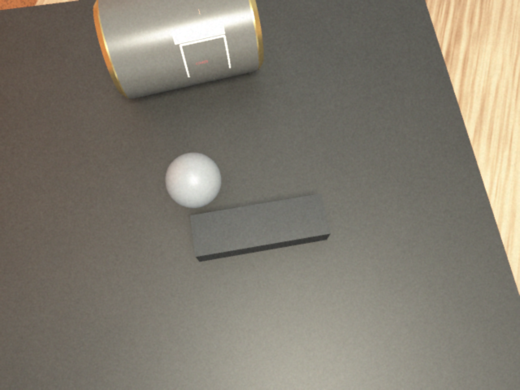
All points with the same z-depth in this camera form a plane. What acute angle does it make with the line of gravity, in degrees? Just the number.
72

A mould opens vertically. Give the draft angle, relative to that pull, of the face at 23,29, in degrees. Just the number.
90

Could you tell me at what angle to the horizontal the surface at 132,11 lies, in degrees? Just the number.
4

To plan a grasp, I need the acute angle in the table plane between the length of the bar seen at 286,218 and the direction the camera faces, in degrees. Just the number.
82

